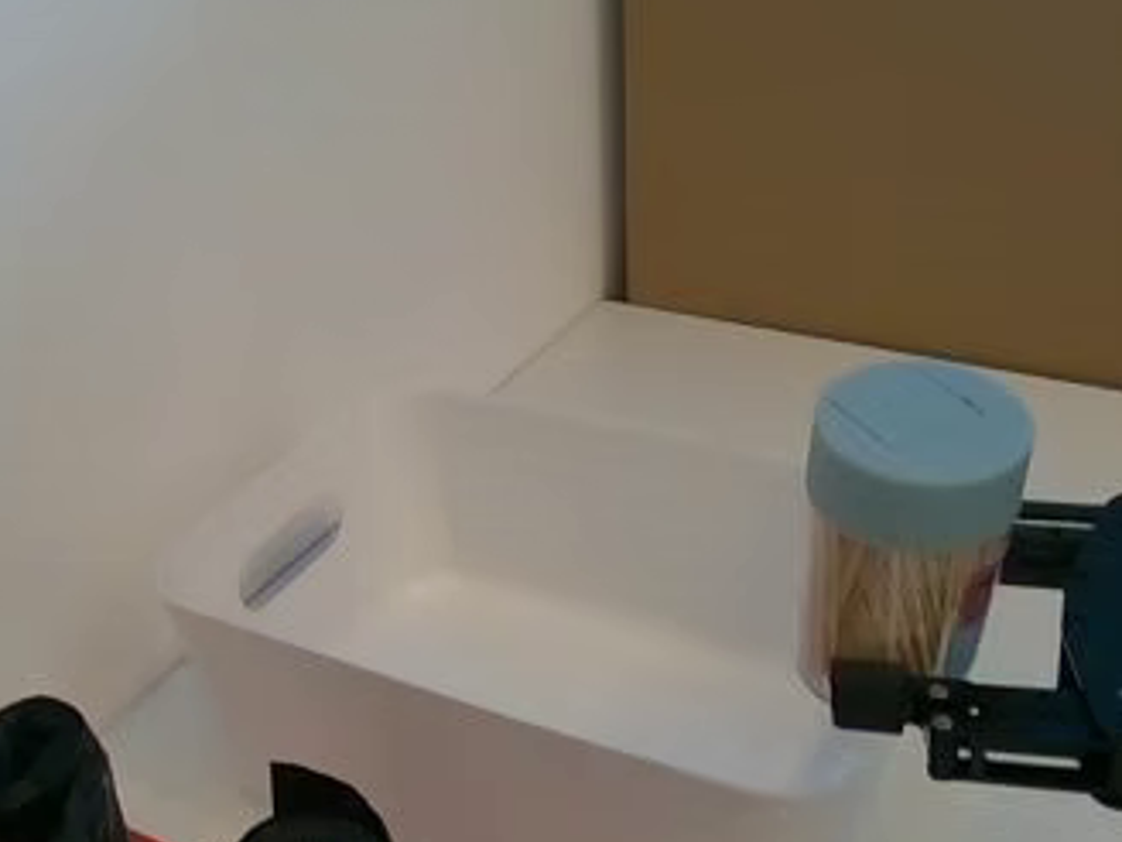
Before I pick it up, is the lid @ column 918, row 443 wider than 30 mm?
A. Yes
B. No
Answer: A
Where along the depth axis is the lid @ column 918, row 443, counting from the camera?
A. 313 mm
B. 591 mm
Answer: A
